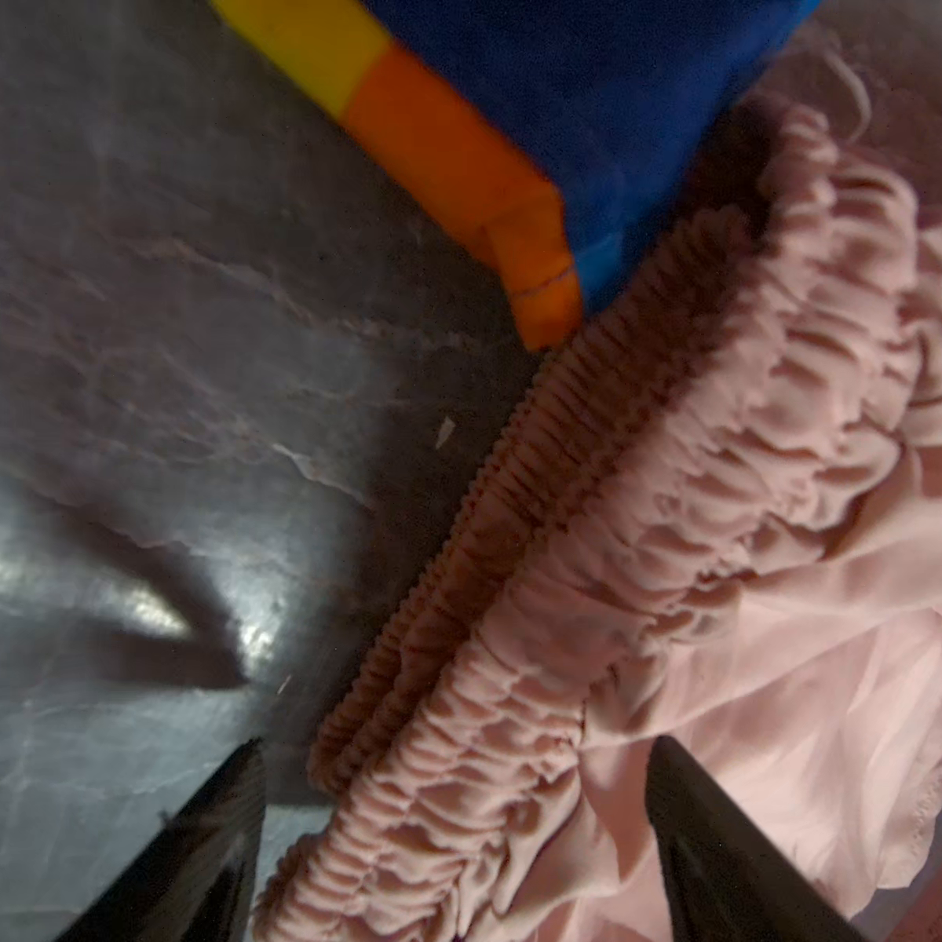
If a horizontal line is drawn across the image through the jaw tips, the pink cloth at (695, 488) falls above it.
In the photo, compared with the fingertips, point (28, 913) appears lower.
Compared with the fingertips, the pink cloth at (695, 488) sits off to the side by 3.8 cm to the right.
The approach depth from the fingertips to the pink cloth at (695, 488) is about 1.1 cm.
